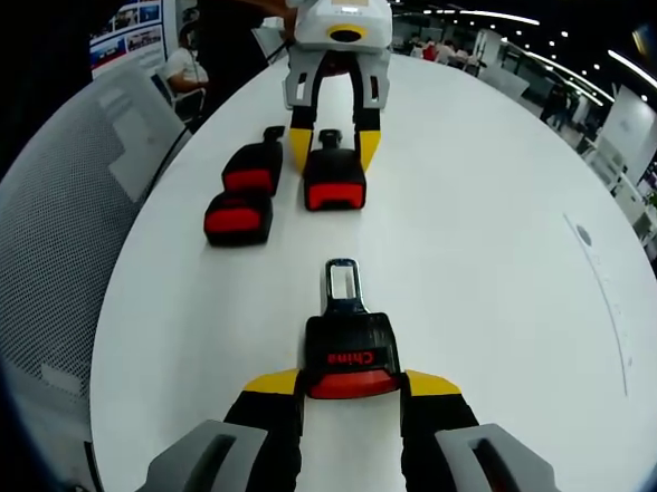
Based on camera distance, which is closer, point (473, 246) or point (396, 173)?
point (473, 246)

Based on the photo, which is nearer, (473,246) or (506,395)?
(506,395)

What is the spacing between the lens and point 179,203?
222 mm

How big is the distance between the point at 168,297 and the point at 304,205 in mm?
145

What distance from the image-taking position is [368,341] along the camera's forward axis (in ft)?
0.383

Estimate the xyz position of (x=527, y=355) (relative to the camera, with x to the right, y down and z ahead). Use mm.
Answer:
(163, 89, 127)

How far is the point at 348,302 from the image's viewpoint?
0.148 metres

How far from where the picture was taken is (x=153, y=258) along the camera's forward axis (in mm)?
180

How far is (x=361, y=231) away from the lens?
197 mm

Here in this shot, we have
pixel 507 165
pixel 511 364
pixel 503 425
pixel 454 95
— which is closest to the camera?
pixel 503 425

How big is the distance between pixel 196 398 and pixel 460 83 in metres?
1.171

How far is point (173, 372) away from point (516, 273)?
0.301 meters

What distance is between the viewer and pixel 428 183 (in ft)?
0.790

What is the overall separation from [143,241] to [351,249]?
0.694ft

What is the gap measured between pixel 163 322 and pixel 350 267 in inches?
6.02

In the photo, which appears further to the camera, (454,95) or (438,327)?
(454,95)

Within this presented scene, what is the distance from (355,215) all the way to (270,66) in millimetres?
827

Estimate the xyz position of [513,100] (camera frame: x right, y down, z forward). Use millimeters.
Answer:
(922, -768, 757)

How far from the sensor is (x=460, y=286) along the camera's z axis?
0.167 metres

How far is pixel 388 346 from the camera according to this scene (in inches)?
4.53

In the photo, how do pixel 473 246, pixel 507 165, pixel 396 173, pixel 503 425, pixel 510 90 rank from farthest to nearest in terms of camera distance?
pixel 510 90, pixel 507 165, pixel 396 173, pixel 473 246, pixel 503 425

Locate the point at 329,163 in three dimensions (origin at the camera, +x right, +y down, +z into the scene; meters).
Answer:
(0.000, -0.075, 0.205)

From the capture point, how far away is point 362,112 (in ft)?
0.668
